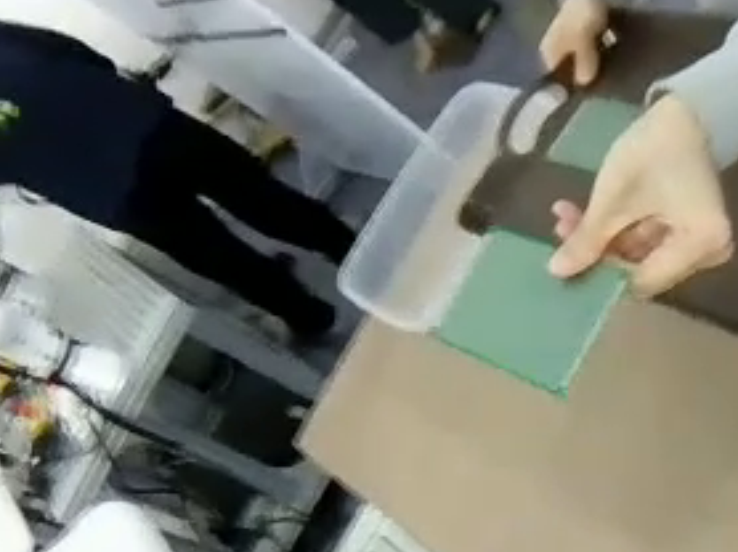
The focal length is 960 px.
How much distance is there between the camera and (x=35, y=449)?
2.192 meters

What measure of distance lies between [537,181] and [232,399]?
191.9cm

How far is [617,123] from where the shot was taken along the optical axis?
2.834 ft

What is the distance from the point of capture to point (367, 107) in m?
2.380

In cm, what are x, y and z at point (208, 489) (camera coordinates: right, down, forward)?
(-44.8, 57.4, 253.7)

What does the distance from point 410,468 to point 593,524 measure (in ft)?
0.923

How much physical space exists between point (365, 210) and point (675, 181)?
250.2 centimetres

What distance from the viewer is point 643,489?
86.2 centimetres

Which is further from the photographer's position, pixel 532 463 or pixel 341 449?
pixel 341 449

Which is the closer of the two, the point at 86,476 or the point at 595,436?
the point at 595,436

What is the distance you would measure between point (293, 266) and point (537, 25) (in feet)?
3.501

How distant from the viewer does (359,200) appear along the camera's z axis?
3093 mm

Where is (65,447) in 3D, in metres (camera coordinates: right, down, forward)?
(-0.726, 0.385, 2.150)

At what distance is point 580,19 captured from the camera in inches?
35.93

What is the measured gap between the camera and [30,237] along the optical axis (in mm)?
2891

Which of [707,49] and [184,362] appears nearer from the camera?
[707,49]

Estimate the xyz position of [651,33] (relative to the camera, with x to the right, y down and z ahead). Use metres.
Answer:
(0.274, -0.248, 0.900)

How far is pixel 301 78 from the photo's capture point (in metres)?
2.426

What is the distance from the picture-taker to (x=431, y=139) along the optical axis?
122.7 cm

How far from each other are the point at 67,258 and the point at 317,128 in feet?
2.787

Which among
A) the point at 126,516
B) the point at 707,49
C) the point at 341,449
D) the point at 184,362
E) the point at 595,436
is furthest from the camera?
the point at 184,362

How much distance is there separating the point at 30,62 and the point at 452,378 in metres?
1.359

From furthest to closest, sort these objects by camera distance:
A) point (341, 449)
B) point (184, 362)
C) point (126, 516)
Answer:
1. point (184, 362)
2. point (341, 449)
3. point (126, 516)
